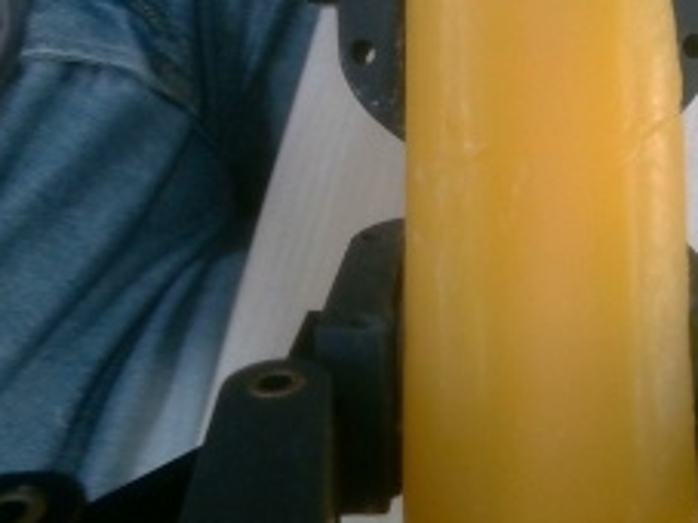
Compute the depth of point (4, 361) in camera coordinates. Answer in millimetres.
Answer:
227
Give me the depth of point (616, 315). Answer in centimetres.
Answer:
6.4
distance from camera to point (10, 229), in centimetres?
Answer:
22.8
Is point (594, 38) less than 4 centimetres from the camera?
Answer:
no
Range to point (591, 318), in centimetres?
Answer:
6.4
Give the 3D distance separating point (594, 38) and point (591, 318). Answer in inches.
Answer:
1.2
